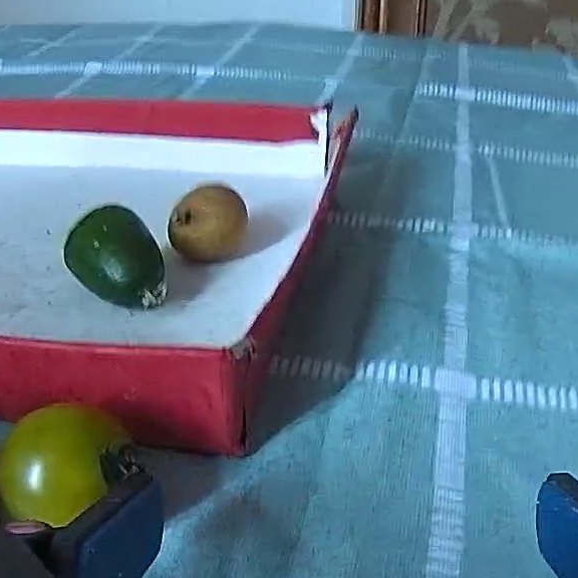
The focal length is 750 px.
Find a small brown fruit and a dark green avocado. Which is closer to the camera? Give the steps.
Small brown fruit: at (208, 222), depth ≈ 26.6 cm
Dark green avocado: at (112, 254), depth ≈ 24.0 cm
Depths: 24.0 < 26.6
Answer: dark green avocado
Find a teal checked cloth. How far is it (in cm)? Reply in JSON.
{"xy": [559, 262], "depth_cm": 29.7}
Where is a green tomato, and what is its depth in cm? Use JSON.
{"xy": [57, 463], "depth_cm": 15.4}
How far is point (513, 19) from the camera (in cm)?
86.2
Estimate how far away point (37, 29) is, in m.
0.646
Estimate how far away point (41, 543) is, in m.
0.094
